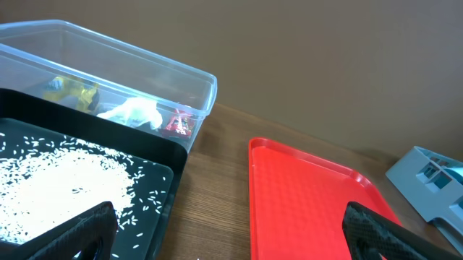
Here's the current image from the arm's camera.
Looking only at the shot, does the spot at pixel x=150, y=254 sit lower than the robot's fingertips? Yes.
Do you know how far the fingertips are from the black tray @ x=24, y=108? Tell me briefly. I estimate 351 mm.
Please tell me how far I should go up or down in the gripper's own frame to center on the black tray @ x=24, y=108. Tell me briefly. It's 36 mm down in the gripper's frame.
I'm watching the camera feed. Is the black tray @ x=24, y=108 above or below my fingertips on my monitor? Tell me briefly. In the frame, the black tray @ x=24, y=108 is above the fingertips.
